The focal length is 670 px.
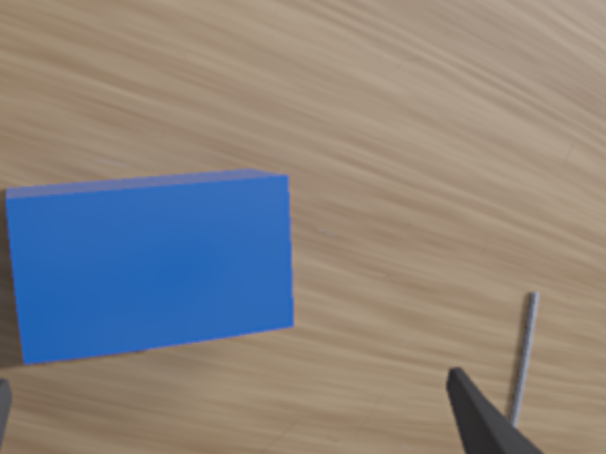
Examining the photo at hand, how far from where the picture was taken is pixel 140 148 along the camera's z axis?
22.7 cm

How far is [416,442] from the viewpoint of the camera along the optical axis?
0.976 ft

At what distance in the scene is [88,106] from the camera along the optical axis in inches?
8.56

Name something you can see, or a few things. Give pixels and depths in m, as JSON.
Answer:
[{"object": "block", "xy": [150, 262], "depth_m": 0.198}]

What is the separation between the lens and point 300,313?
0.861 feet
